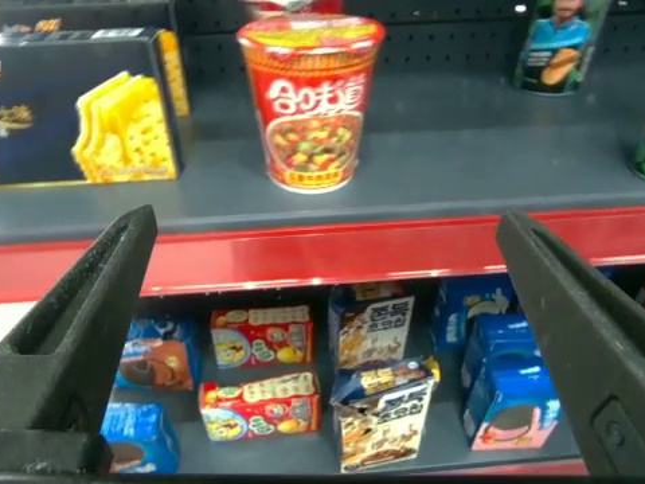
The estimated depth of point [453, 149] from the camera is 38.6 centimeters.
Checking point [144, 414] against point [445, 159], the one with less depth is point [445, 159].
From the viewpoint of this photo, point [526, 129] is 42.1 centimeters away.
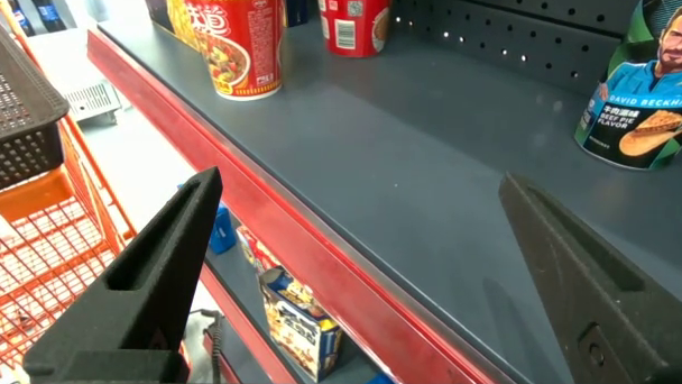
The estimated depth of point [560, 124] from the camera is 33.0 centimeters.
Checking point [403, 163] against point [559, 221], the one with less depth is point [559, 221].
From the viewpoint of this photo, point [581, 145] is 30.4 centimeters away.
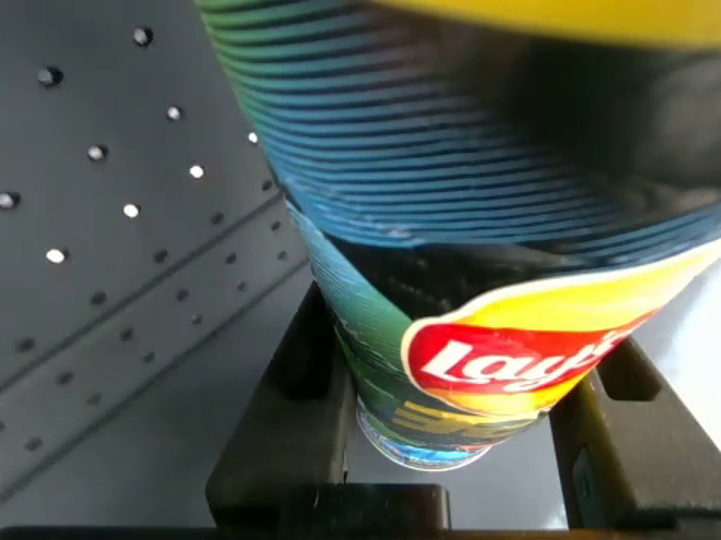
The estimated depth of point [238, 455] from the camera is 7.5 centimeters.
Checking point [293, 444] against point [233, 216], the one with less depth is point [293, 444].
From the viewpoint of this photo, point [616, 413] is 7.6 centimeters away.
